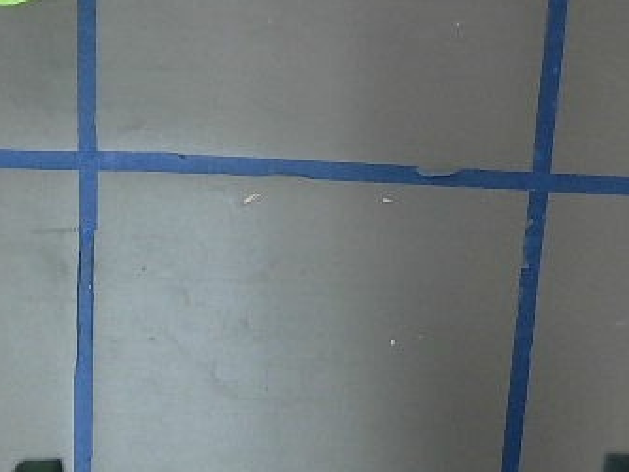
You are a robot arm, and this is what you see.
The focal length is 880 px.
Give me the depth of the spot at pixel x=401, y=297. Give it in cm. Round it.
It's 48 centimetres away.
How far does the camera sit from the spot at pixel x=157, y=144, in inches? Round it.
18 inches, roughly.
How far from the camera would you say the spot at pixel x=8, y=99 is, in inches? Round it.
It's 18 inches away.
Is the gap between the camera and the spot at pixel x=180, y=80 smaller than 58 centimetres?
yes
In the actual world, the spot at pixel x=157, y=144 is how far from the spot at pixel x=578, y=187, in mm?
Around 222 millimetres.
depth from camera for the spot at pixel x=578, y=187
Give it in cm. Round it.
It's about 47 centimetres away.
